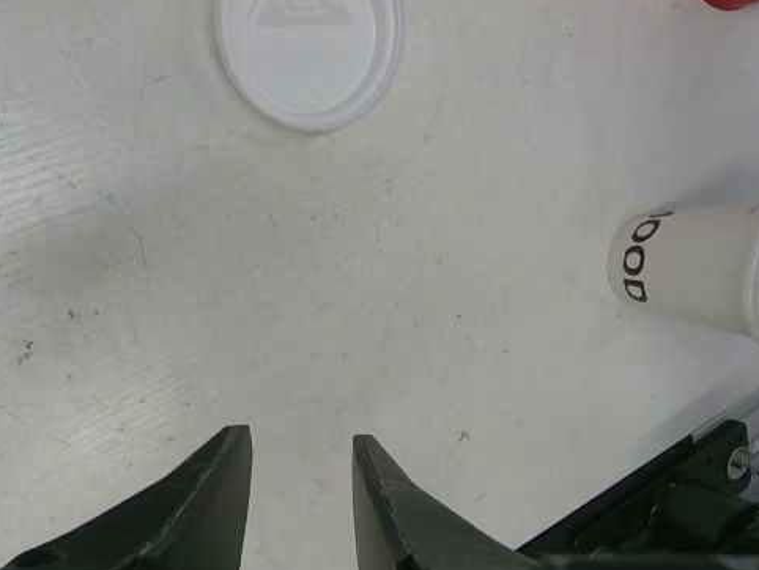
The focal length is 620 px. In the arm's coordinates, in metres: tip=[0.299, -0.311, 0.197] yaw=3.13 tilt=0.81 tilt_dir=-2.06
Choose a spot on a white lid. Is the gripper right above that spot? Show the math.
White lid: pixel (311, 54)
Going straight down, the gripper lands at: (159, 344)
Error right in the image ≈ 0.075 m
Error up in the image ≈ 0.141 m
Image right, in the arm's axes = (cos(yaw), sin(yaw)) = (cos(3.13), sin(3.13)) = (-1.000, 0.012)
Image up, in the arm's axes = (-sin(yaw), cos(yaw)) = (-0.012, -1.000)
Move = error right × image right + error up × image up = 0.075 × (-1.000, 0.012) + 0.141 × (-0.012, -1.000) = (-0.077, -0.140) m
Target = tip + move = (0.299, -0.311) + (-0.077, -0.140) = (0.222, -0.451) m
Distance to move = √((-0.077)² + (-0.140)²) = 0.160 m
Lined up (within 0.02 m)? 0.160 ≥ 0.02, so no
